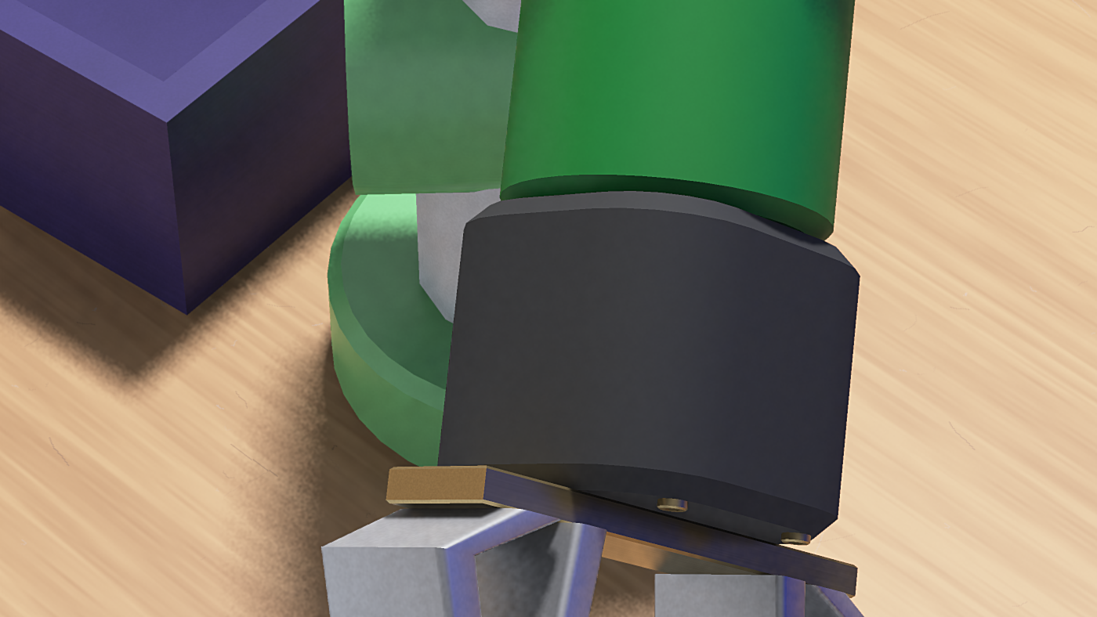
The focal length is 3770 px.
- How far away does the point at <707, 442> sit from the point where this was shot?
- 60.9 centimeters.
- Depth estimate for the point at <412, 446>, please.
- 102.8 centimeters.
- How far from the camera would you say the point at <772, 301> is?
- 62.3 centimeters.
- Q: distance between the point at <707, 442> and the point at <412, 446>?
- 42.3 centimeters.
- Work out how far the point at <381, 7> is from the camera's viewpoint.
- 93.4 centimeters.
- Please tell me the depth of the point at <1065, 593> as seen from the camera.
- 100.4 centimeters.
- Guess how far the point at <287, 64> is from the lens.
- 106.0 centimeters.
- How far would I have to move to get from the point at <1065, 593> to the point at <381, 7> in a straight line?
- 24.4 centimeters.
